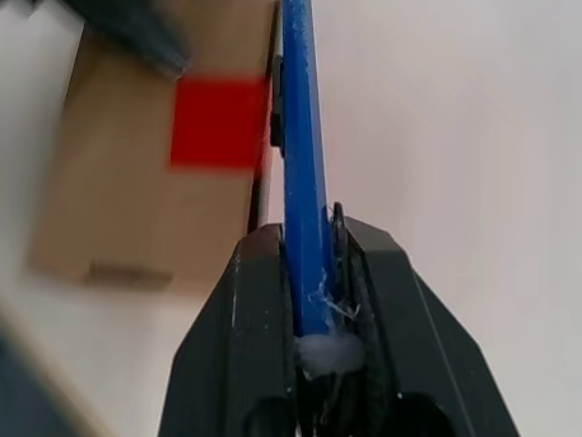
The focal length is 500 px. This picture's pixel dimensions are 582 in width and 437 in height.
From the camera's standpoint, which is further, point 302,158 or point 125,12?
point 125,12

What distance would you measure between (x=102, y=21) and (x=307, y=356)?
0.192 m

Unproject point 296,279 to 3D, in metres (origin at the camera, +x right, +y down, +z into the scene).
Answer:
(0.001, 0.009, 0.075)

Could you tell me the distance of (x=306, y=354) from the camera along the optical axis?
0.066m

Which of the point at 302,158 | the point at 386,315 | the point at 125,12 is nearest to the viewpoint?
the point at 386,315

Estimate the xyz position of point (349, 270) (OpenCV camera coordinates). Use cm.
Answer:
(0.9, 0.8, 7.8)

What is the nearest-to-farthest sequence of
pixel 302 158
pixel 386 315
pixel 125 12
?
pixel 386 315, pixel 302 158, pixel 125 12

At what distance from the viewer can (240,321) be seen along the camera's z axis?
65 mm

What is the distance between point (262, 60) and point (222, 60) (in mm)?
18

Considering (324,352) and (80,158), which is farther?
(80,158)

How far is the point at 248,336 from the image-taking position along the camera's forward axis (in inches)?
2.48

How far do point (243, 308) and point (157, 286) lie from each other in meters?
0.151

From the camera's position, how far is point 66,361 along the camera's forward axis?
257 millimetres

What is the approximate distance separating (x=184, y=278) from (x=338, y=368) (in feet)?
0.497

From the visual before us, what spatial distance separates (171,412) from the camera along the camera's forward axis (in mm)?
59

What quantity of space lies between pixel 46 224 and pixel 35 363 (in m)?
0.084

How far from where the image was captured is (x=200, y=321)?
0.069 meters

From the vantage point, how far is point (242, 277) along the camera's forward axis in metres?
0.073

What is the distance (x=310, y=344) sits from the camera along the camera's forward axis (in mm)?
67

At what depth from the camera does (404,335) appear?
64 mm

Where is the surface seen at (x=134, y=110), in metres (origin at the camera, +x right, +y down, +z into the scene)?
(-0.069, -0.048, 0.218)

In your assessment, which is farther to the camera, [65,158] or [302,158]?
[65,158]

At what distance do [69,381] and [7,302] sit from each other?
5.3 centimetres
